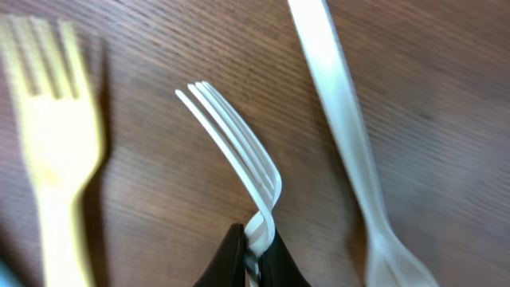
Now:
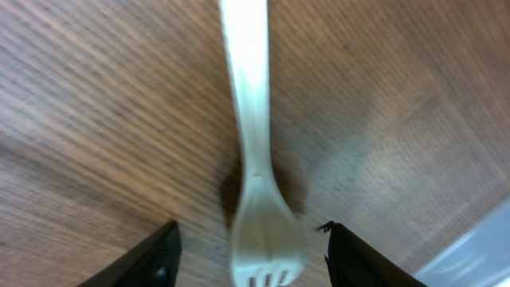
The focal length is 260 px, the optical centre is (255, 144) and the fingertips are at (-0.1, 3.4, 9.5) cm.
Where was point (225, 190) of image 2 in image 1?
[351, 246]
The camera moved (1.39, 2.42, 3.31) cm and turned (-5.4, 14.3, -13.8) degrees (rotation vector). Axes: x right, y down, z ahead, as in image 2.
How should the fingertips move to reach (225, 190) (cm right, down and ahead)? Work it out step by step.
In image 1: (351, 246)
Lens distortion: small
With the camera's turn undone = (351, 246) rotated by (5.4, -14.3, 13.8) degrees = (259, 226)
Shift in y = 226 - 190 = 36 px
Pixels from centre = 226 - 144 = 82 px
Depth = (focal length * move down - pixels from centre * move ahead) / shift = (260 * 2.42 - 82 * 3.31) / 36 = (629.2 - 271.42) / 36 = 357.78 / 36 = 9.9 cm
Right of the camera = (x - centre x) * depth / focal length = (225 - 255) * 9.9 / 260 = -1.1 cm
Down from the camera = (y - centre y) * depth / focal length = (190 - 144) * 9.9 / 260 = 1.8 cm
From the fingertips = (right, down, depth) - fingertips = (-1.1, 1.8, 9.9) - (-0.1, 3.4, 9.5) = (-1.0, -1.6, 0.4) cm
Between the fingers? maybe
